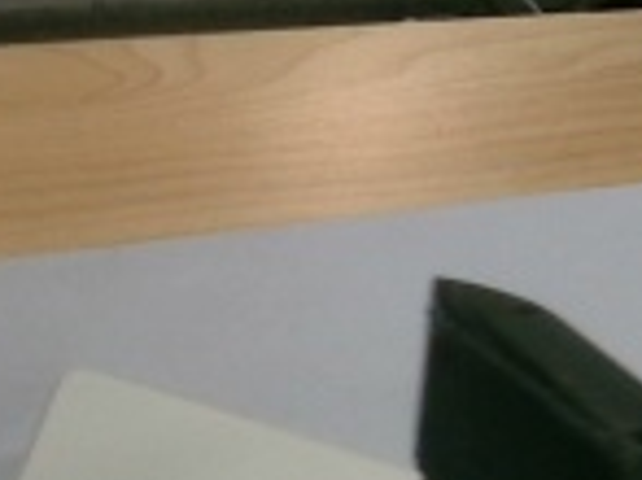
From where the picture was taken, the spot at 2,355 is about 17.2 cm away.
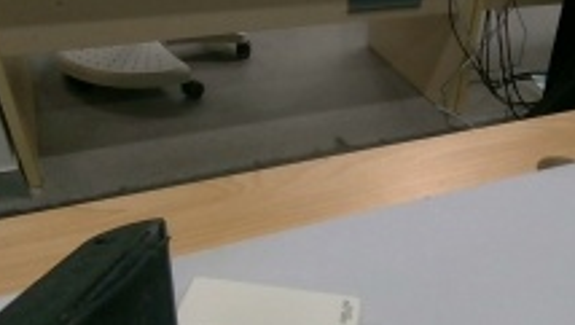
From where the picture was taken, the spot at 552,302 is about 30.7 cm away.
